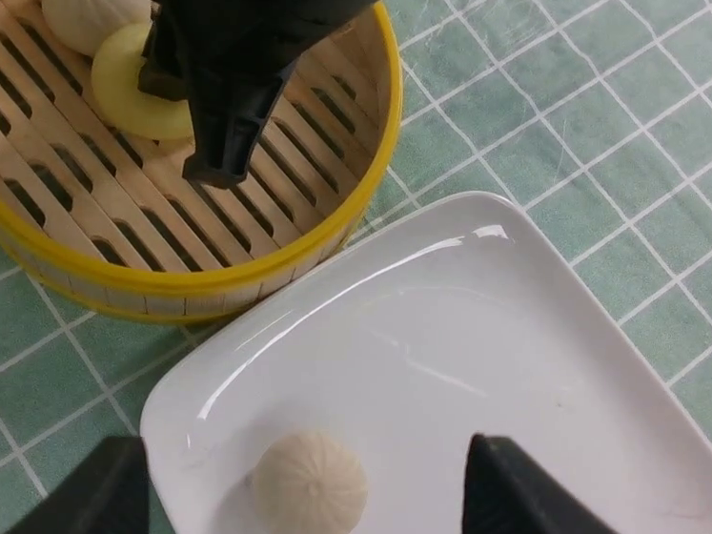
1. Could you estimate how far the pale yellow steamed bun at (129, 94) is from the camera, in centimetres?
40.8 centimetres
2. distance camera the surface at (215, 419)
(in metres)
0.409 metres
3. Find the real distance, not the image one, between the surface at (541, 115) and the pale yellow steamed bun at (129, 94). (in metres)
0.240 metres
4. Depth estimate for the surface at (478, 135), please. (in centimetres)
50.0 centimetres
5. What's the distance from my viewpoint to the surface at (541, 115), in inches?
20.2 inches
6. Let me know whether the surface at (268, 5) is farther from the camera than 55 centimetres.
No
